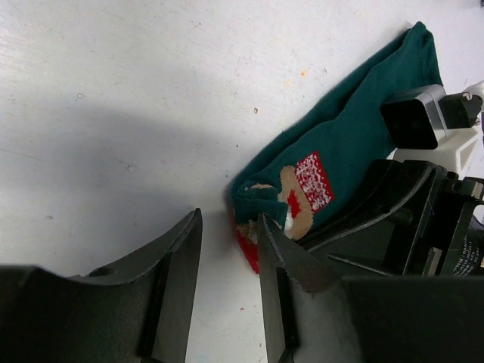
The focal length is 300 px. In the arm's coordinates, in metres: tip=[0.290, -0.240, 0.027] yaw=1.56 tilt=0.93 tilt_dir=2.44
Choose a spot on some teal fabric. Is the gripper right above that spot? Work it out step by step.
Teal fabric: pixel (343, 128)
Going straight down, the gripper lands at: (210, 210)
Offset right in the image: about 0.102 m
Offset up in the image: about 0.043 m
Image right, in the arm's axes = (cos(yaw), sin(yaw)) = (cos(1.56), sin(1.56)) = (0.011, 1.000)
Image up, in the arm's axes = (-sin(yaw), cos(yaw)) = (-1.000, 0.011)
Move = offset right * image right + offset up * image up = 0.102 * (0.011, 1.000) + 0.043 * (-1.000, 0.011) = (-0.042, 0.102) m
New position = tip + move = (0.290, -0.240) + (-0.042, 0.102) = (0.248, -0.138) m
Distance to move = sqrt((-0.042)^2 + 0.102^2) = 0.110 m
Lined up (within 0.02 m)? 0.110 >= 0.02, so no
